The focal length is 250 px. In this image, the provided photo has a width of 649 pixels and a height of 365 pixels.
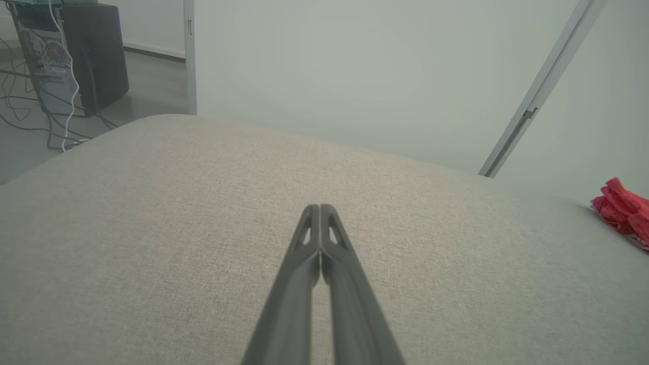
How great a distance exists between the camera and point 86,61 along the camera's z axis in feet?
3.243

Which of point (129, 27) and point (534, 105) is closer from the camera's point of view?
point (534, 105)

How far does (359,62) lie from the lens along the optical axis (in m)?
0.667

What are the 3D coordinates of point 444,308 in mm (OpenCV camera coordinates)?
(108, 103, 220)

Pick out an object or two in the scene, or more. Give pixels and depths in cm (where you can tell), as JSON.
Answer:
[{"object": "computer tower", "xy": [76, 56], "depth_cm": 92.2}, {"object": "red garment", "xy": [623, 210]}]

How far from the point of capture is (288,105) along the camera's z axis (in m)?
0.740

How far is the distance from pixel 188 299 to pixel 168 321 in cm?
1.9

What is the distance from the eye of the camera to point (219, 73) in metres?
0.699

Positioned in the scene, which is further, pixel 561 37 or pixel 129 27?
pixel 129 27

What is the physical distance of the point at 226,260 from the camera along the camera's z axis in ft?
0.706

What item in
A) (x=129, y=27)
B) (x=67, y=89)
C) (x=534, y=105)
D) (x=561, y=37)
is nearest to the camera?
(x=561, y=37)

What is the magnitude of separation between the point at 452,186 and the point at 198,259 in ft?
1.282

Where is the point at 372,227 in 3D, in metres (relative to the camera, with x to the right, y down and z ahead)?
(0.056, 0.039, 0.284)

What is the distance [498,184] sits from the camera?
1.596 ft

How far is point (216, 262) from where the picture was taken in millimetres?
211

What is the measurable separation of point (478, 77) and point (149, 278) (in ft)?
2.766

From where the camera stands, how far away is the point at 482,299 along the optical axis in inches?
9.21

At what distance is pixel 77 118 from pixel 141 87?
0.725 metres
